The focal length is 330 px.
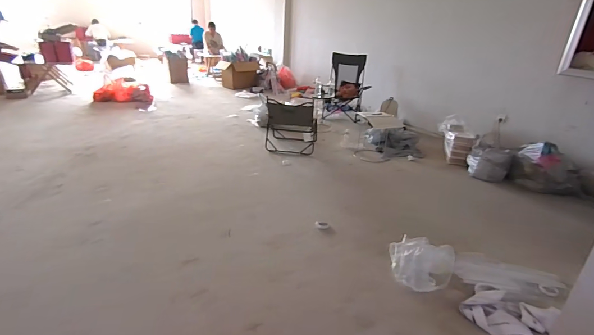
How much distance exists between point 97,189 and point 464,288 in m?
2.502

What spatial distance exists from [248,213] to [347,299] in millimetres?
877

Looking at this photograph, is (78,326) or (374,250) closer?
(78,326)

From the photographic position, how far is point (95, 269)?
5.977 feet

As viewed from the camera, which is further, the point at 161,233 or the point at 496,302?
the point at 161,233

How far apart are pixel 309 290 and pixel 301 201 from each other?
72.8 centimetres

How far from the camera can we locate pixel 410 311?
65.53 inches

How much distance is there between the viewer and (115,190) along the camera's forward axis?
243.3 centimetres

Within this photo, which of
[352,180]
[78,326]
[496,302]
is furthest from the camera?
[352,180]

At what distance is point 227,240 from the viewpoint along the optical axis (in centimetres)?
204.2

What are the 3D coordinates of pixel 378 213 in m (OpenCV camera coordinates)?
(0.552, 0.315, 2.257)

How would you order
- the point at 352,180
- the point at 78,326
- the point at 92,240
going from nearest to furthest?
the point at 78,326, the point at 92,240, the point at 352,180

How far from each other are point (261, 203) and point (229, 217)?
0.263 m

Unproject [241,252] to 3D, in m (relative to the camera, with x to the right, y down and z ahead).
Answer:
(-0.332, 0.505, 1.970)

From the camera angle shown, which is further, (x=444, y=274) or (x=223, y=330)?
(x=444, y=274)

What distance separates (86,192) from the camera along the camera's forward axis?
93.01 inches

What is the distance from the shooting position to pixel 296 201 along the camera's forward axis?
2454 millimetres

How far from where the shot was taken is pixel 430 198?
2385 millimetres

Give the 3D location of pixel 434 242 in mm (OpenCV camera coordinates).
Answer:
(813, 442, 1958)

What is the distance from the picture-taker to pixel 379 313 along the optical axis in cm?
171.8

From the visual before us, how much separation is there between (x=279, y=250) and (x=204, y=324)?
0.597m

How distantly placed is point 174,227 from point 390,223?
138.2cm

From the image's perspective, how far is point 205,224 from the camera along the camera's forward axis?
2.169 meters
